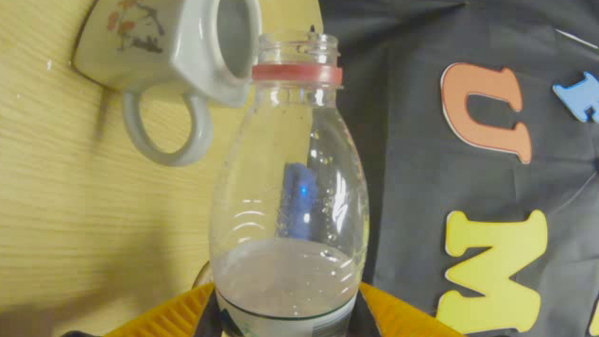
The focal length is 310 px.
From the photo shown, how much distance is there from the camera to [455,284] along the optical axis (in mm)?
571

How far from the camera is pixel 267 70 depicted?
95 millimetres

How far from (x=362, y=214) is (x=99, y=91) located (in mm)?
143

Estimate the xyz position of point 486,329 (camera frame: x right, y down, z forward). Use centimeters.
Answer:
(43.5, 43.3, 51.1)

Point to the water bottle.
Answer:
(289, 212)

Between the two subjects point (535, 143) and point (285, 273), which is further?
point (535, 143)

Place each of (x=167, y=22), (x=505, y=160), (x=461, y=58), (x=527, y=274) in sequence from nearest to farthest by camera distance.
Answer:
(x=167, y=22) → (x=527, y=274) → (x=505, y=160) → (x=461, y=58)

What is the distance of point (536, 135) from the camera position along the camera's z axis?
0.70m

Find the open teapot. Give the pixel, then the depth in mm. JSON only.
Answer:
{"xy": [176, 33], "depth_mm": 86}

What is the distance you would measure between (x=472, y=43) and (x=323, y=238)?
104.3cm

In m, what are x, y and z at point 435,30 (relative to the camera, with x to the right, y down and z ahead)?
(0.455, -0.511, 0.839)

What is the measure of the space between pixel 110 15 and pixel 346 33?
921 millimetres

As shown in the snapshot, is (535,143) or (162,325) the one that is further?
(535,143)

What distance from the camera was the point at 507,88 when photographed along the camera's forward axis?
0.76 meters

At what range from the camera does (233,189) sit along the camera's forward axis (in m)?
0.10

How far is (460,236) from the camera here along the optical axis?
61.3 cm

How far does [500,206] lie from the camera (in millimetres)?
633

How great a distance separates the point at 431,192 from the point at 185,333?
0.67m

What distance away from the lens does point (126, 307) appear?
0.15 m
